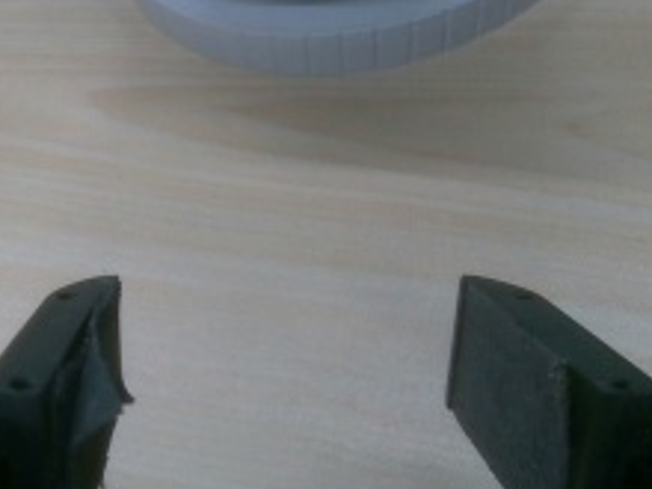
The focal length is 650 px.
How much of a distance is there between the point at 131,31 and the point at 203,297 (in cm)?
11.0

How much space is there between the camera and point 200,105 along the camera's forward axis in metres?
0.202

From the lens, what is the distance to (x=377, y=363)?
0.513 ft

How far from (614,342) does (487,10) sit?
4.01 inches

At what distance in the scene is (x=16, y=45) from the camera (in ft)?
0.737

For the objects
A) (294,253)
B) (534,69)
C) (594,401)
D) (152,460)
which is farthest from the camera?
(534,69)

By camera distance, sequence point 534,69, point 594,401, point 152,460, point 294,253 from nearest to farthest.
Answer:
point 594,401, point 152,460, point 294,253, point 534,69

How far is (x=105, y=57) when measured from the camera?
0.217 m

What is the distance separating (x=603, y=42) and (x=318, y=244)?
102mm

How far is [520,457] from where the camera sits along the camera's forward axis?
0.280ft

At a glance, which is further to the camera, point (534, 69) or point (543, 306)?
point (534, 69)

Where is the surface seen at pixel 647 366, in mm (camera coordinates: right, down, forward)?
(70, 27, 152)

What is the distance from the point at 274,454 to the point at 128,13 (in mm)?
165

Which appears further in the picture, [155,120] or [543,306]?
[155,120]

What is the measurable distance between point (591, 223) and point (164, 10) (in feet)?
0.469

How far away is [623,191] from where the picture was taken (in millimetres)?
175

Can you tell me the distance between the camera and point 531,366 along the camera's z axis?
0.274 ft

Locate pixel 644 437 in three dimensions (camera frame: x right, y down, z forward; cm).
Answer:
(3.4, 2.1, 7.4)

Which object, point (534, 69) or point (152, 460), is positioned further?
point (534, 69)

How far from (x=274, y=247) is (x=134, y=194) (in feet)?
0.155

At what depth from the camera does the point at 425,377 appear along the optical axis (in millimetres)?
154

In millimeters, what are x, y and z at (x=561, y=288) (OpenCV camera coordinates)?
(55, 11, 163)

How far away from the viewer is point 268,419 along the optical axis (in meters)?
0.151
